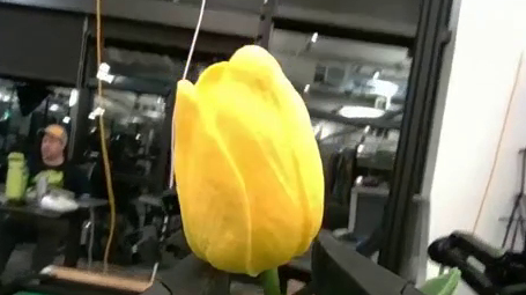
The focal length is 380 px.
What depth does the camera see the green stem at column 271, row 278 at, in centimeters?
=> 9.7 cm
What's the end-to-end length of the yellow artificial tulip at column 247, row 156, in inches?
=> 2.0 in
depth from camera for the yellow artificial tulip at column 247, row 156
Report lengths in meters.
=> 0.083 m
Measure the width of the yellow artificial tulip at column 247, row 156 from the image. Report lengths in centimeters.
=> 3.5 cm
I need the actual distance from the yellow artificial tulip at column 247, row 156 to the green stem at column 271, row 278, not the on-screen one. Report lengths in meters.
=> 0.034 m
